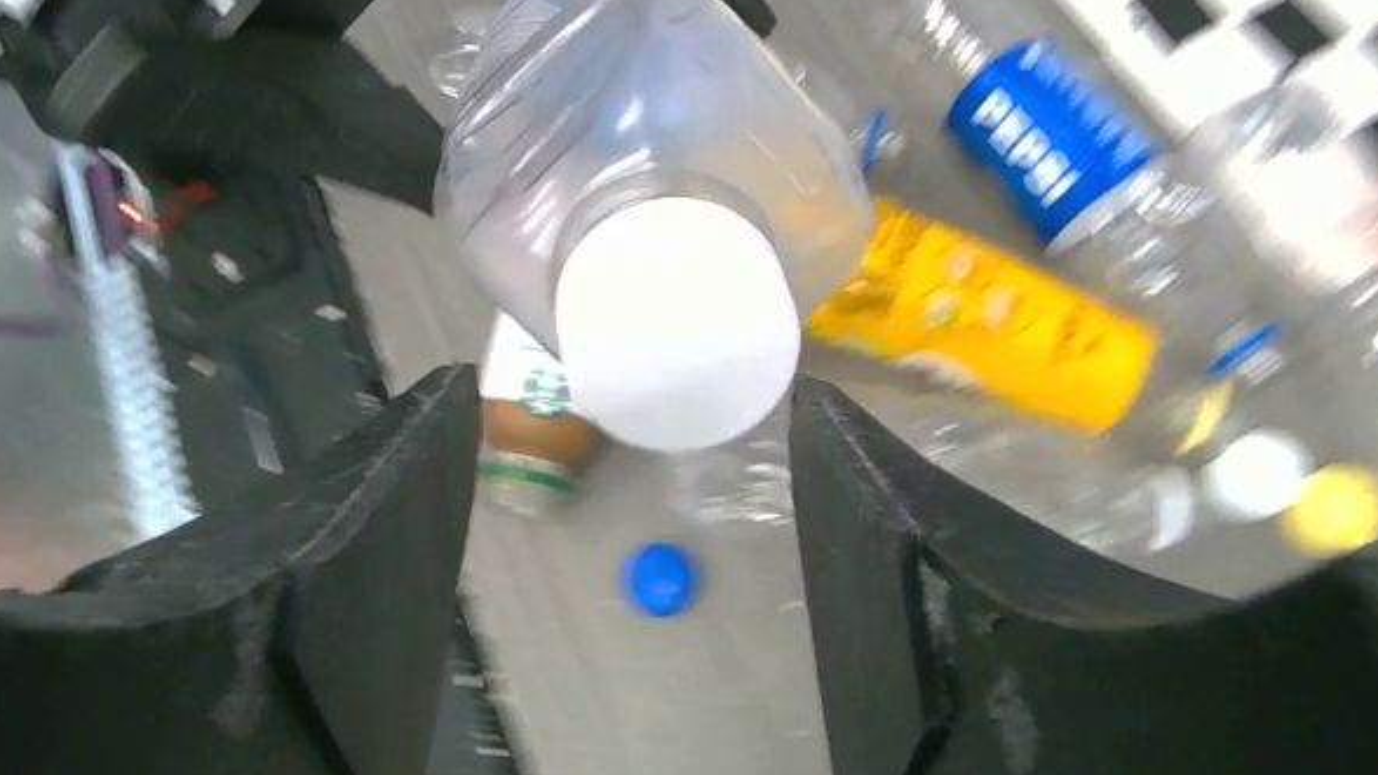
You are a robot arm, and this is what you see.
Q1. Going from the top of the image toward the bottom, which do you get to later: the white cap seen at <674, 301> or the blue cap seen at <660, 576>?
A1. The blue cap

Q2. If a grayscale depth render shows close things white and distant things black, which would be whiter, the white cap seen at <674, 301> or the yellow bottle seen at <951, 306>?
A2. The white cap

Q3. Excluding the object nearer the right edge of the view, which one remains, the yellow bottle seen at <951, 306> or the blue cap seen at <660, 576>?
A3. The blue cap

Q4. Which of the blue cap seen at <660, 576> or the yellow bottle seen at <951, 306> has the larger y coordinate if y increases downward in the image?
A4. The blue cap

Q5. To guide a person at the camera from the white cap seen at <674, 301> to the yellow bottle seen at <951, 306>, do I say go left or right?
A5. Right

